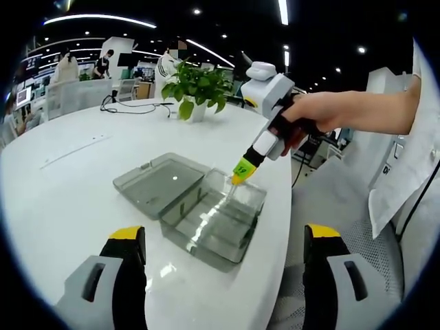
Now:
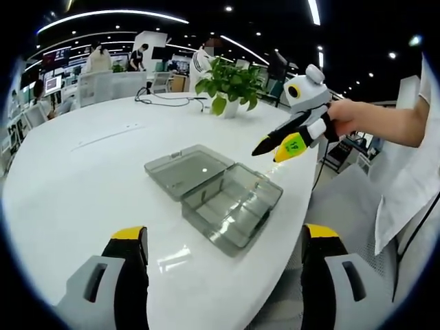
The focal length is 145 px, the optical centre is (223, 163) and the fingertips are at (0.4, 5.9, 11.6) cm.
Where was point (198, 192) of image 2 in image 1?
[176, 206]
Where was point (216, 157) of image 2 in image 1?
[189, 164]
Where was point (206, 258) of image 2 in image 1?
[197, 277]
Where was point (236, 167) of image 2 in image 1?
[212, 173]
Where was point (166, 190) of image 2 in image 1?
[140, 209]
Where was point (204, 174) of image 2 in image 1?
[178, 184]
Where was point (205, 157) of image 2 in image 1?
[177, 165]
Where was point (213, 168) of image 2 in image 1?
[188, 176]
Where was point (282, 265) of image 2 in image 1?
[280, 271]
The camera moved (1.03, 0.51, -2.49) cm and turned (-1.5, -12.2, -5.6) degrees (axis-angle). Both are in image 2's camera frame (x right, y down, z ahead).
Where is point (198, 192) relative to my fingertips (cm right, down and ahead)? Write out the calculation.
Match in image 1: (176, 206)
Lens distortion: small
With the camera's turn undone = (176, 206) rotated by (1.5, 12.2, 5.6) degrees = (205, 197)
Parallax in x = 205 - 198 = 7 px, too small to triangulate
Estimated depth ≈ 23.4 cm
Right of the camera = (x - centre x) * depth / focal length = (198 - 223) * 23.4 / 145 = -4.0 cm
Down from the camera = (y - centre y) * depth / focal length = (192 - 163) * 23.4 / 145 = 4.7 cm
Offset = (right, down, depth) - fingertips = (-4.0, 4.7, 23.4) - (0.4, 5.9, 11.6) = (-4.4, -1.2, 11.8) cm
Is that point where the fingertips would close? no
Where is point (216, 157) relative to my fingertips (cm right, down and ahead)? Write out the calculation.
Match in image 1: (189, 164)
Lens distortion: small
With the camera's turn undone = (189, 164) rotated by (1.5, 12.2, 5.6) degrees = (221, 158)
Parallax in x = 221 - 216 = 5 px, too small to triangulate
Estimated depth ≈ 33.9 cm
Right of the camera ≈ -1.5 cm
Down from the camera ≈ -1.6 cm
Offset = (right, down, depth) - fingertips = (-1.5, -1.6, 33.9) - (0.4, 5.9, 11.6) = (-1.9, -7.5, 22.3) cm
Is that point where the fingertips would close? no
